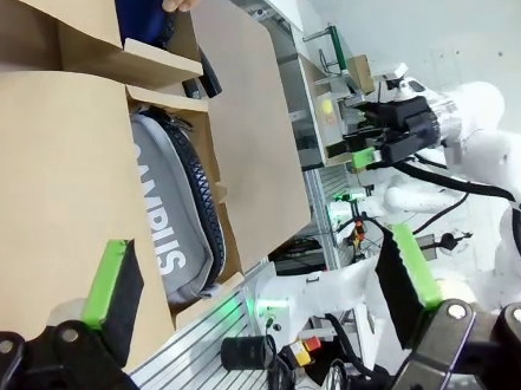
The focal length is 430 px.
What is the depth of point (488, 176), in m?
0.635
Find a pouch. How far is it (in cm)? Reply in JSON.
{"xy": [170, 222], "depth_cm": 45.1}
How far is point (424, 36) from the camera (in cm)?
312.9
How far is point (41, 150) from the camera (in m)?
0.295
